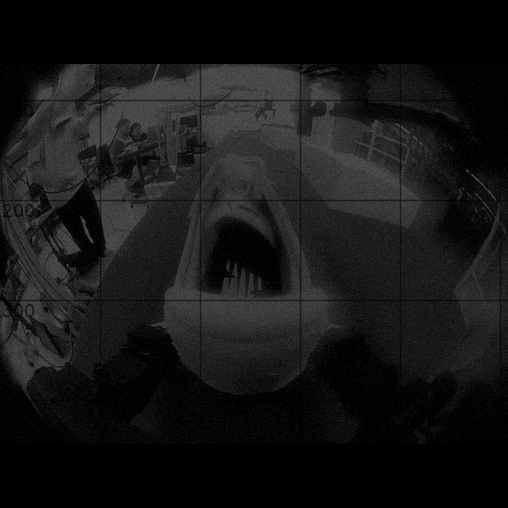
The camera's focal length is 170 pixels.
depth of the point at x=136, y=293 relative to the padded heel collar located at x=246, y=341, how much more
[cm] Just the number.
11.1

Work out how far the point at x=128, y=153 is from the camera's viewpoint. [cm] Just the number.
123.2

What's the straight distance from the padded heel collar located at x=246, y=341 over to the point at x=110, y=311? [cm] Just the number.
18.3

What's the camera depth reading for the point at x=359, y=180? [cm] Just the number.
25.3

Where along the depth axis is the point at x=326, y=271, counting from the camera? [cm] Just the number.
19.1

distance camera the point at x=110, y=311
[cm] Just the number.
13.3

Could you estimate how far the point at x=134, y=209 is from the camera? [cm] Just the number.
175.8

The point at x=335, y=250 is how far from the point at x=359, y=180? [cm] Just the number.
17.0

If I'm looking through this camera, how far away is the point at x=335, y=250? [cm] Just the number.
22.1

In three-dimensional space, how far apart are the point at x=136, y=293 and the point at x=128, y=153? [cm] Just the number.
200.1

